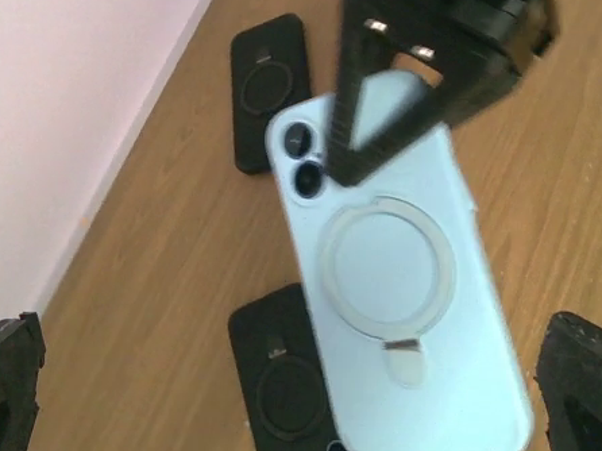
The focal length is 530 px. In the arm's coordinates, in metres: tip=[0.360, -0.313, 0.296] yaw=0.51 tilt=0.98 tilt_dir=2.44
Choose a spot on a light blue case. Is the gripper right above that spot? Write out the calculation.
Light blue case: at (415, 347)
Spot straight below the gripper: (443, 375)
Offset right in the image ~ -0.009 m
Offset up in the image ~ 0.011 m
Image right, in the arm's axes = (cos(yaw), sin(yaw)) = (cos(0.51), sin(0.51)) = (0.873, 0.488)
Image up, in the arm's axes = (-sin(yaw), cos(yaw)) = (-0.488, 0.873)
Move = offset right * image right + offset up * image up = -0.009 * (0.873, 0.488) + 0.011 * (-0.488, 0.873) = (-0.013, 0.005) m
Goal = tip + move = (0.360, -0.313) + (-0.013, 0.005) = (0.347, -0.308) m
Length of the move = sqrt((-0.013)**2 + 0.005**2) = 0.014 m
Lined up (within 0.02 m)? 0.014 < 0.02, so yes
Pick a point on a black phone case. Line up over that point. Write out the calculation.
Black phone case: at (271, 81)
Spot straight below the gripper: (443, 375)
Offset right in the image ~ -0.148 m
Offset up in the image ~ 0.256 m
Image right, in the arm's axes = (cos(yaw), sin(yaw)) = (cos(0.51), sin(0.51)) = (0.873, 0.488)
Image up, in the arm's axes = (-sin(yaw), cos(yaw)) = (-0.488, 0.873)
Move = offset right * image right + offset up * image up = -0.148 * (0.873, 0.488) + 0.256 * (-0.488, 0.873) = (-0.254, 0.151) m
Goal = tip + move = (0.360, -0.313) + (-0.254, 0.151) = (0.106, -0.162) m
Length of the move = sqrt((-0.254)**2 + 0.151**2) = 0.295 m
Lined up before moving (within 0.02 m)? 0.295 >= 0.02, so no
